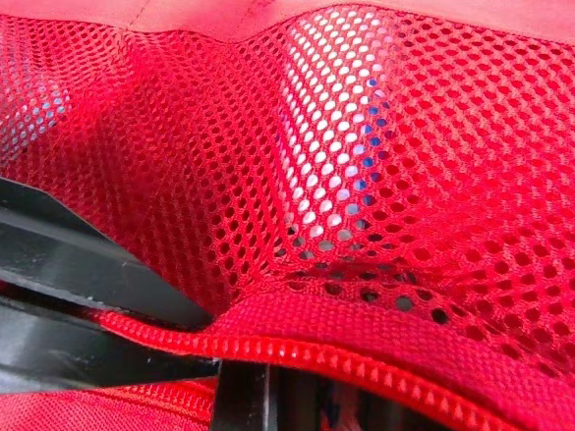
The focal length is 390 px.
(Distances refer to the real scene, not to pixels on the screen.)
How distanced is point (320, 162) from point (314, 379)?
5.4 cm

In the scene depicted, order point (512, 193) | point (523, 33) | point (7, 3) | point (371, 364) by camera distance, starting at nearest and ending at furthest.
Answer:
point (371, 364) < point (512, 193) < point (523, 33) < point (7, 3)

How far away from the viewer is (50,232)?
60 mm

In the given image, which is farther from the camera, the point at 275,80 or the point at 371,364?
the point at 275,80

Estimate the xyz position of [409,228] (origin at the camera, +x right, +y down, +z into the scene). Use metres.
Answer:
(0.026, 0.003, 0.084)

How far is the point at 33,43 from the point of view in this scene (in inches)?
6.24

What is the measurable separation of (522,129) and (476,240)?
0.037 meters

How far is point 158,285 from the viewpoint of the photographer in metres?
0.065

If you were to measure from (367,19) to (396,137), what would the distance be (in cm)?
5.1

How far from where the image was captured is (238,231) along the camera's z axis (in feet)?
0.332

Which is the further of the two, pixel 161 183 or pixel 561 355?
pixel 161 183

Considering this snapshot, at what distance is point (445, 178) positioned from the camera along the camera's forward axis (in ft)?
0.297

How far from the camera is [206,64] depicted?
0.142 meters

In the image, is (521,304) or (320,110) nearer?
(521,304)

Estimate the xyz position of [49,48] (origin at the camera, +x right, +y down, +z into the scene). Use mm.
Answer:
(-99, -70, 156)

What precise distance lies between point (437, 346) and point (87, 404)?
0.273ft

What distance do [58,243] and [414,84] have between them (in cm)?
9.5

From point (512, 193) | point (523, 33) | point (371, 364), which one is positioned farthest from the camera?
point (523, 33)

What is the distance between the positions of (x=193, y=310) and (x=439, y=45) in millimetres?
105

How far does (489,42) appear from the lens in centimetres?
11.5

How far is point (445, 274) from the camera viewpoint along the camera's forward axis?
78 mm

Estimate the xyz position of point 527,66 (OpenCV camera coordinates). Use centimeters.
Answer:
(6.8, -4.2, 10.9)

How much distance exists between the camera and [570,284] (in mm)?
76
